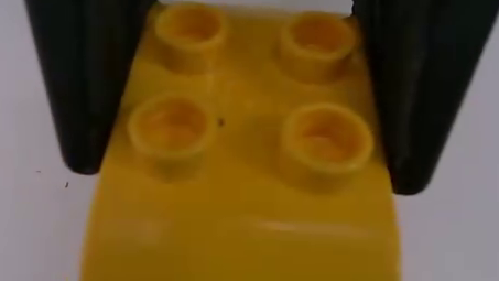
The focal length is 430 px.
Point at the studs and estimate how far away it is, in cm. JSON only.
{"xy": [327, 140], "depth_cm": 5.0}
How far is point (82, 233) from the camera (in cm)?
11.0
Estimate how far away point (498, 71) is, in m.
0.132
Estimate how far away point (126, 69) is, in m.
0.054
